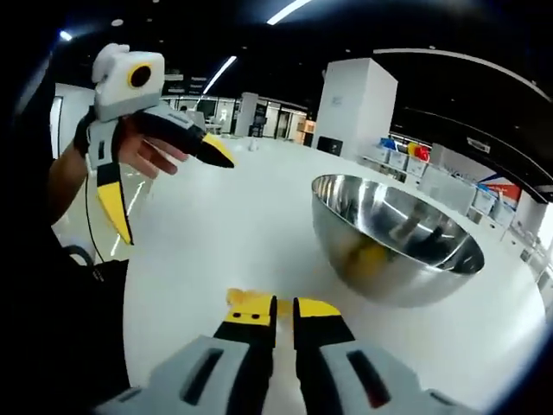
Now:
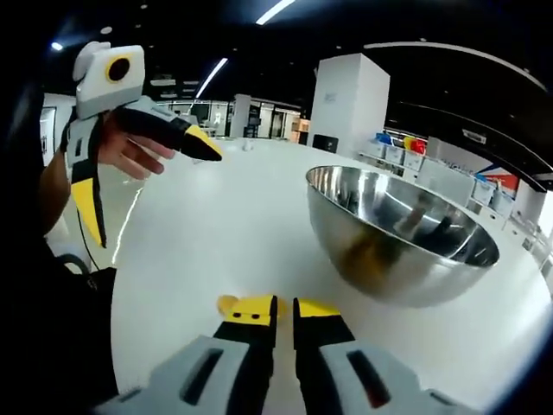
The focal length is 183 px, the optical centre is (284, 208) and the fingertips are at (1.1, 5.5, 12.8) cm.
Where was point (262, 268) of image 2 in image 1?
[266, 267]
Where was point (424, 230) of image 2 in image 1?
[417, 238]
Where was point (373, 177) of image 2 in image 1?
[373, 186]
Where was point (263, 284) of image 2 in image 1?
[266, 282]
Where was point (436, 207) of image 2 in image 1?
[430, 217]
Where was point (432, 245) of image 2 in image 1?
[425, 252]
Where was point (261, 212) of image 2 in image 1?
[266, 214]
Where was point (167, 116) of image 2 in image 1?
[184, 123]
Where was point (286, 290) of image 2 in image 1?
[287, 289]
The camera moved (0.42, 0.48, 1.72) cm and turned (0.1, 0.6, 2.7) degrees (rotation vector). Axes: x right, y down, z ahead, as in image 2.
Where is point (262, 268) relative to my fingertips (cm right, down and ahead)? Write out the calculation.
Same point in image 1: (266, 267)
Lens distortion: small
Without the rotation = (266, 267) rotated by (-0.1, -0.6, -2.7) degrees = (267, 268)
Disparity in x = 267 - 262 = 5 px, too small to triangulate
Estimated depth ~ 16.9 cm
Right of the camera ~ -2.2 cm
Down from the camera ~ 5.8 cm
From the fingertips = (right, down, depth) - fingertips = (-2.2, 5.8, 16.9) - (1.1, 5.5, 12.8) = (-3.3, 0.3, 4.1) cm
Is that point where the fingertips would close? no
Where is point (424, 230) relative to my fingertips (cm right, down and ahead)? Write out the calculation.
Same point in image 1: (417, 238)
Lens distortion: too large to triangulate
Estimated depth ~ 15.6 cm
Right of the camera ~ 15.3 cm
Down from the camera ~ 2.4 cm
From the fingertips = (right, down, depth) - fingertips = (15.3, 2.4, 15.6) - (1.1, 5.5, 12.8) = (14.2, -3.1, 2.8) cm
Is that point where the fingertips would close? no
